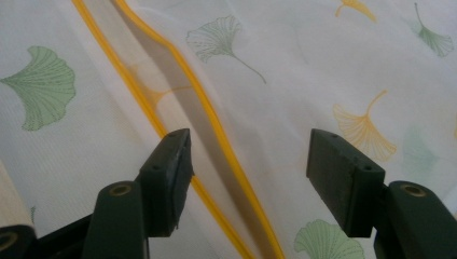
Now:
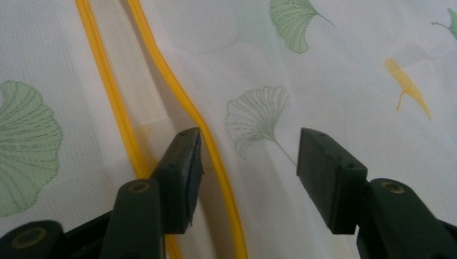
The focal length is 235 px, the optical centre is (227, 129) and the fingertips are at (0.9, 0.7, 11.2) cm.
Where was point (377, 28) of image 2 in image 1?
out of view
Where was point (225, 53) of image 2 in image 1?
[183, 2]
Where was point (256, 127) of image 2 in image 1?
[214, 44]
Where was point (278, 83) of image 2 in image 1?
[227, 13]
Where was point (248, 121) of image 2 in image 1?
[206, 40]
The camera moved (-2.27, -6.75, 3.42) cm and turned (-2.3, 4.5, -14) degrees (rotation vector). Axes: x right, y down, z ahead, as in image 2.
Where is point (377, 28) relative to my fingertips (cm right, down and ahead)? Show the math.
Match in image 1: out of view, so can't triangulate
Estimated depth ≈ 19.5 cm
Right of the camera ≈ 12.6 cm
Down from the camera ≈ -8.5 cm
Offset = (right, down, depth) - fingertips = (12.6, -8.5, 19.5) - (0.9, 0.7, 11.2) = (11.7, -9.2, 8.3) cm
Would closing now pinch that exact spot? no
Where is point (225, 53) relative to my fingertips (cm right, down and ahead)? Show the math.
Match in image 1: (183, 2)
Lens distortion: small
Corrected for the turn = (183, 2) rotated by (2.3, -4.5, 14) degrees = (197, -22)
Disparity in y = -22 - 53 = -75 px
Pixels from centre = -22 - 129 = -151 px
Depth = (focal length × move down - pixels from centre × move ahead) / disparity = (235 × (-6.75) - (-151) × 3.42) / (-75) = (-1586.25 - (-516.42)) / (-75) = -1069.83 / (-75) = 14.3 cm
Right of the camera = (x - centre x) × depth / focal length = (225 - 227) × 14.3 / 235 = -0.1 cm
Down from the camera = (y - centre y) × depth / focal length = (53 - 129) × 14.3 / 235 = -4.6 cm
Offset = (right, down, depth) - fingertips = (-0.1, -4.6, 14.3) - (0.9, 0.7, 11.2) = (-1.0, -5.3, 3.1) cm
Would closing now pinch that exact spot? no
